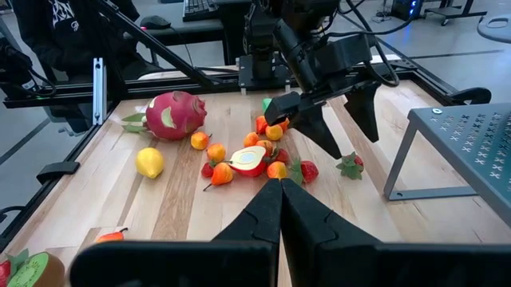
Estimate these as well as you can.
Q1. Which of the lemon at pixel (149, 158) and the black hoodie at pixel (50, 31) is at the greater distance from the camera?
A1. In this photo, of the lemon at pixel (149, 158) and the black hoodie at pixel (50, 31), the more distant one is the black hoodie.

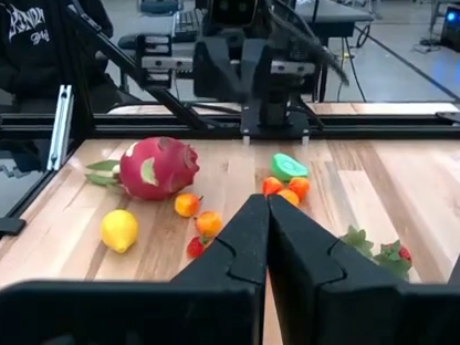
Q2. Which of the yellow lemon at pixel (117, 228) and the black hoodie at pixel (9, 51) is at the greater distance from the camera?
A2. In this photo, of the yellow lemon at pixel (117, 228) and the black hoodie at pixel (9, 51), the more distant one is the black hoodie.

